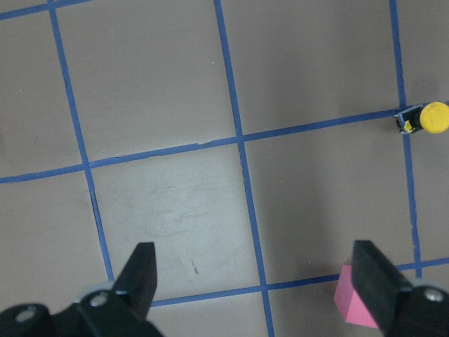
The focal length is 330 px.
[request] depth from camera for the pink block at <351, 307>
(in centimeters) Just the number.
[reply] 45.0
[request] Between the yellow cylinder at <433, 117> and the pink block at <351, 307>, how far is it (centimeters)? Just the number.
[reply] 27.1
